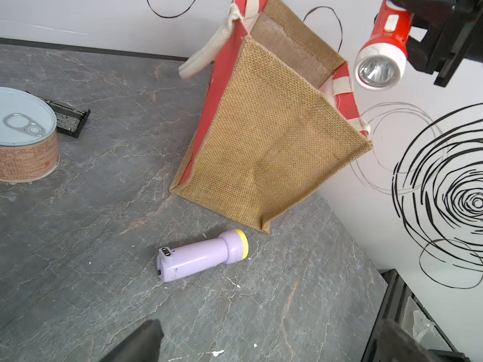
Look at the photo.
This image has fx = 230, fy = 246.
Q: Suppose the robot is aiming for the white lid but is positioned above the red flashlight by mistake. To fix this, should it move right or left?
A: left
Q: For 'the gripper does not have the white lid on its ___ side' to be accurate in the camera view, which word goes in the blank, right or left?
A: right
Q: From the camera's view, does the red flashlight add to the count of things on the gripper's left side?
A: no
